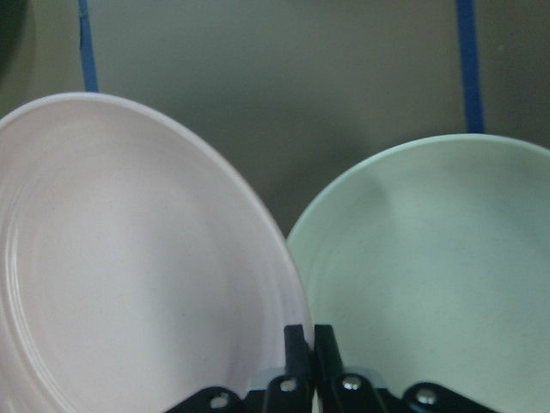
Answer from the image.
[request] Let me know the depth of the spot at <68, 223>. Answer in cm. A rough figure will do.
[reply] The depth is 20 cm.
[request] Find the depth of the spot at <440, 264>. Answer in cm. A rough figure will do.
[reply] The spot at <440, 264> sits about 23 cm away.
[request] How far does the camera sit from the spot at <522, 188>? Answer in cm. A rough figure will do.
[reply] Estimated at 21 cm.
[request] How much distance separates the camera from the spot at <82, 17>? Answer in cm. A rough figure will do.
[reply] Approximately 28 cm.
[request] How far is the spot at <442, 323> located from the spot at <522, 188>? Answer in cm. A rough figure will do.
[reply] Straight line: 9 cm.
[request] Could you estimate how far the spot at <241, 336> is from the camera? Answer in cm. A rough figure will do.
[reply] Estimated at 18 cm.
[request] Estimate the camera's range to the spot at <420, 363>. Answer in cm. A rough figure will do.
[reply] Depth: 23 cm.
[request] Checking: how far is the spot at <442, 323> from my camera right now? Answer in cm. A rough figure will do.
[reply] I'd say 23 cm.
